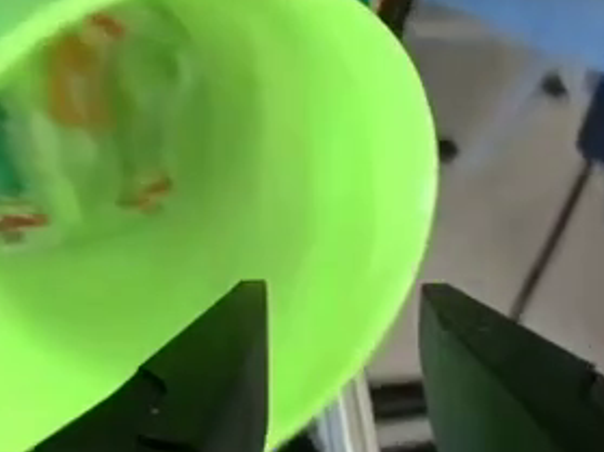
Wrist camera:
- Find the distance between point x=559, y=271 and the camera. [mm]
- Depth: 2162 millimetres.
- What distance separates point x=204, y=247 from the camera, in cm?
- Point x=204, y=247 sits about 26.4 centimetres away.
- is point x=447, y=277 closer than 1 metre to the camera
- No
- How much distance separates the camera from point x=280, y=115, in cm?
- Depth: 24.6 centimetres.
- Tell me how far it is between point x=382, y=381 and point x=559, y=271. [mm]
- Somewhere around 1885 millimetres.
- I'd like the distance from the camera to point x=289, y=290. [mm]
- Close to 238 millimetres.
